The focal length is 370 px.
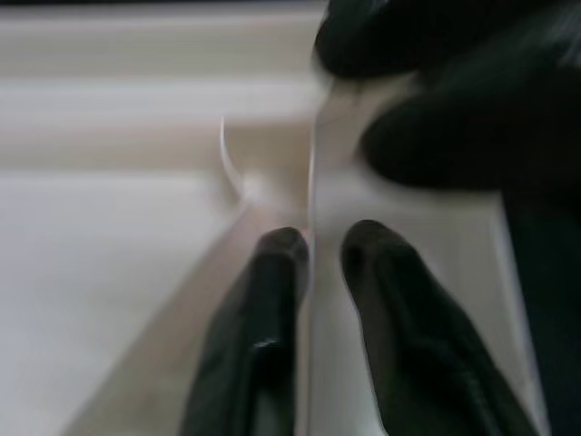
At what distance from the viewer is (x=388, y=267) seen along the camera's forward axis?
7.3 centimetres

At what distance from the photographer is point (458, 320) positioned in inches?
2.52

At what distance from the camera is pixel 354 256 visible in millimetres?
82
